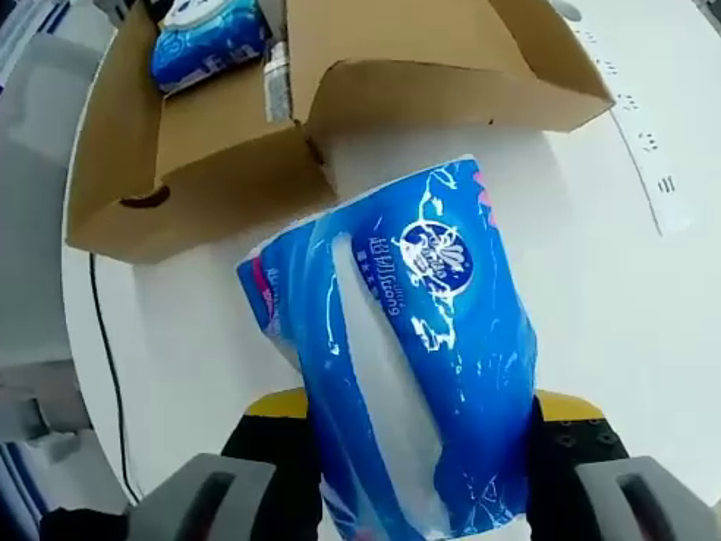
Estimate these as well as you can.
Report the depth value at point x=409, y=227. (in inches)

Approx. 2.9 in

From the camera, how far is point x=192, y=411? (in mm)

Approx. 186 mm

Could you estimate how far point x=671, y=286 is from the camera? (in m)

Approx. 0.151 m

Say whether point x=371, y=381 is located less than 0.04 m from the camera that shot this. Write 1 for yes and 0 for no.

0

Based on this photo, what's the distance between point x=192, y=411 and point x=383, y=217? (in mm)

Approx. 207 mm

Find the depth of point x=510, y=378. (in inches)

Approx. 2.8 in

